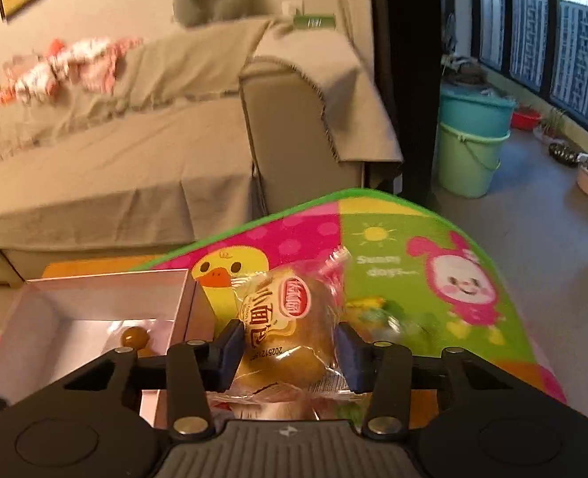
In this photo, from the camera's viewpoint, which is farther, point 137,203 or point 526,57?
point 526,57

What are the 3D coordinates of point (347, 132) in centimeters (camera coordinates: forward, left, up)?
(62.7, -10.7, 21.1)

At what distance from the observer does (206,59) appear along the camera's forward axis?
1.080 m

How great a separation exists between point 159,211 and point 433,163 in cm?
115.9

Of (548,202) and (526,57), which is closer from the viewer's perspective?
(548,202)

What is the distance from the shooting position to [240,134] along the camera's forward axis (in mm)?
811

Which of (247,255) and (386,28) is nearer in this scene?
(247,255)

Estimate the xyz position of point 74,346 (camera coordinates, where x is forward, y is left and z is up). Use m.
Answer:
(0.274, 0.227, -0.110)

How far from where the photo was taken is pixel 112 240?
0.821 m

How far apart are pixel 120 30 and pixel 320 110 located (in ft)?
4.058

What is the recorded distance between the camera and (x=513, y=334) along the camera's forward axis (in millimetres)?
247

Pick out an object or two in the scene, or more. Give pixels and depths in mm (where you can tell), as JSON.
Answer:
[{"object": "colourful mat", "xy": [416, 261], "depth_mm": 312}, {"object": "wrapped bun", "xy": [288, 328]}]

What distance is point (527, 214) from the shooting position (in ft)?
3.984

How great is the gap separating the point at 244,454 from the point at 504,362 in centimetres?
26.4

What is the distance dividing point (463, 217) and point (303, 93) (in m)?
0.962

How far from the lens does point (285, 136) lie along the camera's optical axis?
0.649 metres

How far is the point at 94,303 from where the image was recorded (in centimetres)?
27.3

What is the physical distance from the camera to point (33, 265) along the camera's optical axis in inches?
36.56
